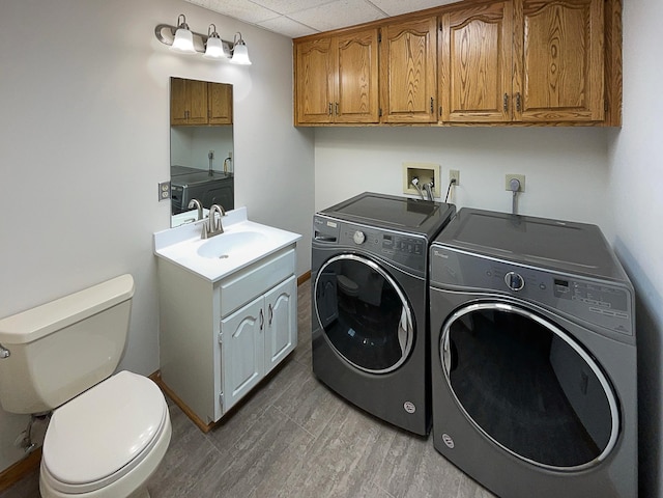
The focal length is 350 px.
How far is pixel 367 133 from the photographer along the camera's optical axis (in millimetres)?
2812

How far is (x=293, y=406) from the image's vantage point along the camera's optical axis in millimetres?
2012

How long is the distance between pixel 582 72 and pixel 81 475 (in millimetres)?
2587

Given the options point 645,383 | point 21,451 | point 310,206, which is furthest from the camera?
point 310,206

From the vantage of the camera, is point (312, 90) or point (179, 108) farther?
point (312, 90)

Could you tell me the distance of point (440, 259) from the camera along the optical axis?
1461 mm

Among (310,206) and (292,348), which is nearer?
(292,348)

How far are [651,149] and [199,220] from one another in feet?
7.12

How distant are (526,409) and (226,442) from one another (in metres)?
1.38

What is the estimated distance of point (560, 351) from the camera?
1209mm

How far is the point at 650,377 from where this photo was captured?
128 centimetres

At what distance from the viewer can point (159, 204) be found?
1.99 m

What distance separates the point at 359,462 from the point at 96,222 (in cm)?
170

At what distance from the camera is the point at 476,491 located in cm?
152

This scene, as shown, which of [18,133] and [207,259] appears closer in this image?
[18,133]

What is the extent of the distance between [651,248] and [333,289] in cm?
131

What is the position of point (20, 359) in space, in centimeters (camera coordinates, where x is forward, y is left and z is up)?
(132, 116, -41)

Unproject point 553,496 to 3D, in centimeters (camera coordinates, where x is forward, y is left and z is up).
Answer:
(131, -82, -92)

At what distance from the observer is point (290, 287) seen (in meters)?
2.19

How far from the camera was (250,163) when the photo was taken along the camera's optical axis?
2549mm

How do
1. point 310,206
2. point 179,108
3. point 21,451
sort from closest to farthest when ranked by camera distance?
point 21,451
point 179,108
point 310,206

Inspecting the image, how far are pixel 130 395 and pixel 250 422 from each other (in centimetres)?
69

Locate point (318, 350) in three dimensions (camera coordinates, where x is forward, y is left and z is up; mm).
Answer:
(2088, 76, -596)
